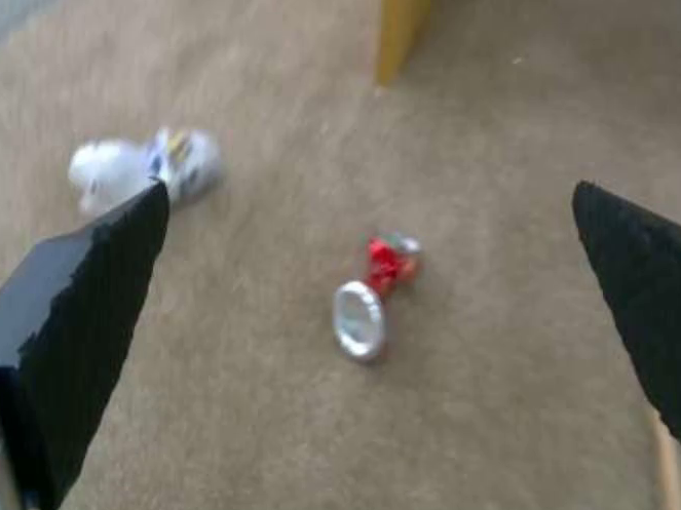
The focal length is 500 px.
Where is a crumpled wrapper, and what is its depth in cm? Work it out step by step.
Pixel: (138, 163)
Endpoints: (70, 180), (221, 158)
Size in the image = √((221 - 70)² + (180 - 158)²) = 153 px
Physical size ≈ 15.3 cm
Distance from the camera = focal length × physical size / size in the image = 500 × 15.3 / 153 = 50.0 cm
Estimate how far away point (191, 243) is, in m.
0.51
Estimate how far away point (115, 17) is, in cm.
77.9
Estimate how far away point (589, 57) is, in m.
0.75
